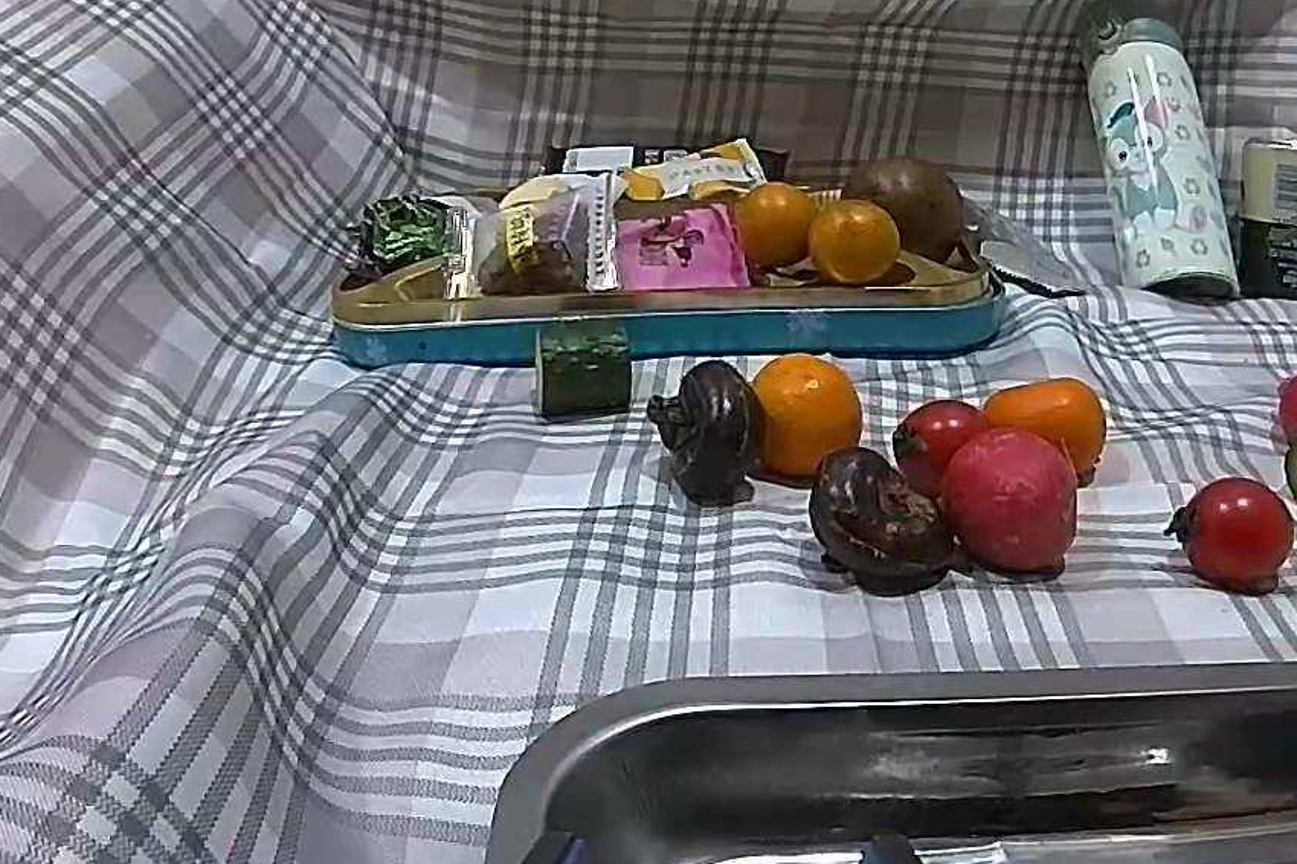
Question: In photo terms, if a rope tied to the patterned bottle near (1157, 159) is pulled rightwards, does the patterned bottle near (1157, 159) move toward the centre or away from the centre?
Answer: away from the centre

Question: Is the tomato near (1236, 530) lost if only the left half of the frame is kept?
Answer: yes

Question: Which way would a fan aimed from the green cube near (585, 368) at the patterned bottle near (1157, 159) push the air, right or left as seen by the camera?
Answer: right

